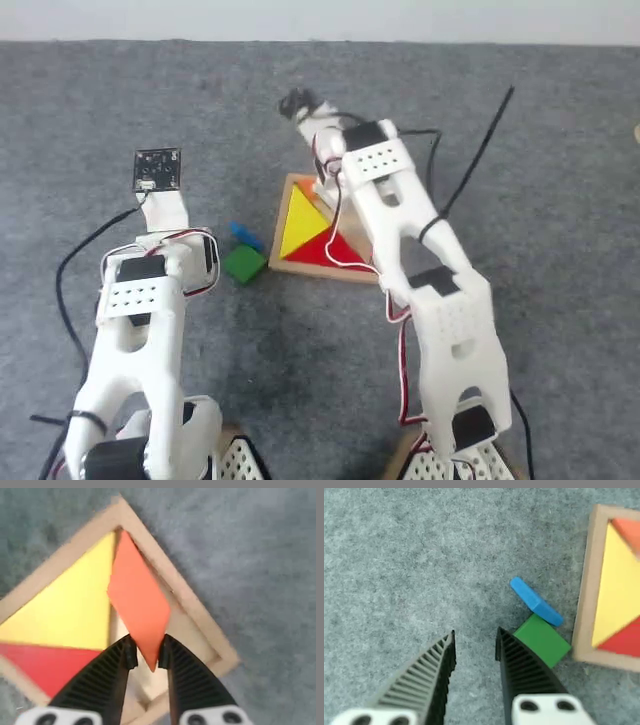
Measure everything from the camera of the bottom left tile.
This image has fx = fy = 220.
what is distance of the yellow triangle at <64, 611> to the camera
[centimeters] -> 13.0
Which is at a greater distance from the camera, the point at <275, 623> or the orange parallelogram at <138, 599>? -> point at <275, 623>
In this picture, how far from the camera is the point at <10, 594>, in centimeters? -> 12.4
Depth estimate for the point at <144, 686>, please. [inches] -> 6.1
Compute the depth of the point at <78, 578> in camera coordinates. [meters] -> 0.126
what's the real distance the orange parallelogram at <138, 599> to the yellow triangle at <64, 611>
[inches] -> 1.8
